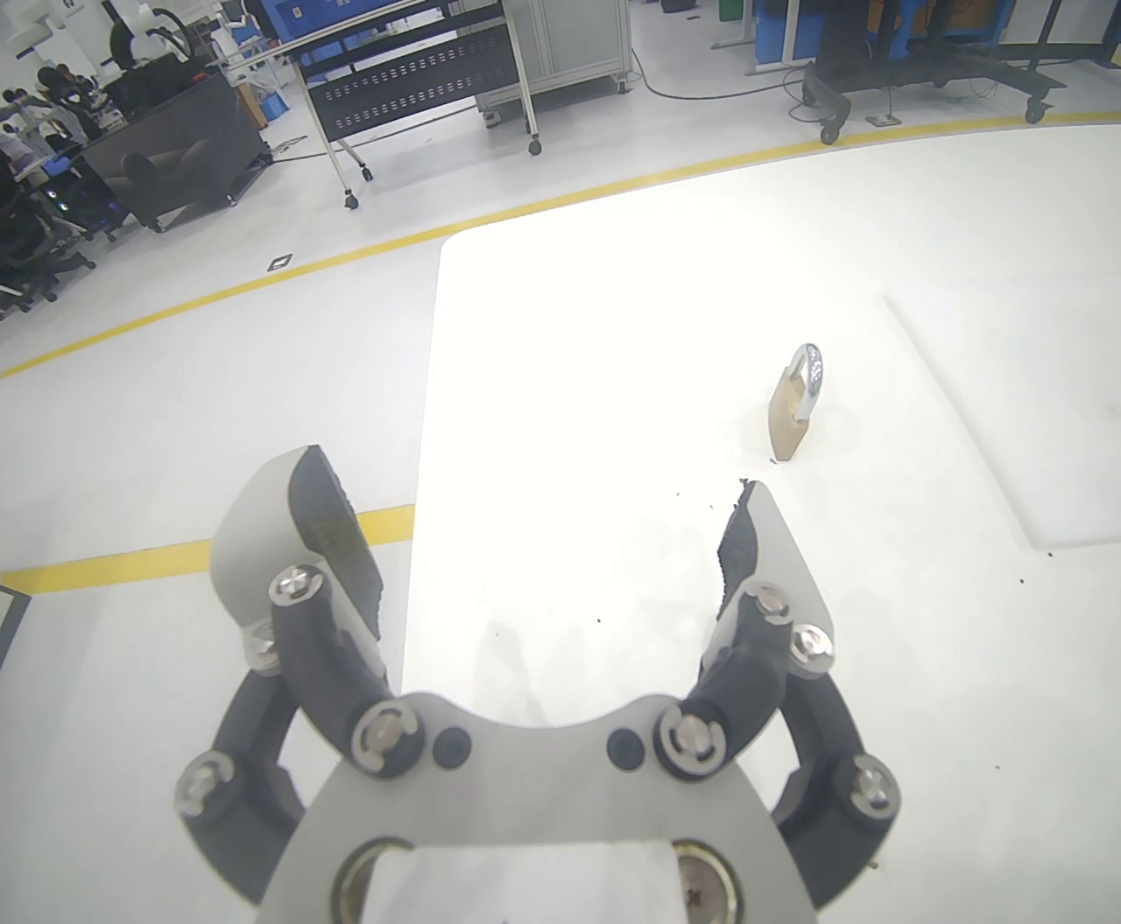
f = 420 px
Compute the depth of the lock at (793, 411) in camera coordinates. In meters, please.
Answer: Approximately 0.227 meters.
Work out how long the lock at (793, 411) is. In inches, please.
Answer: Approximately 2.7 inches.
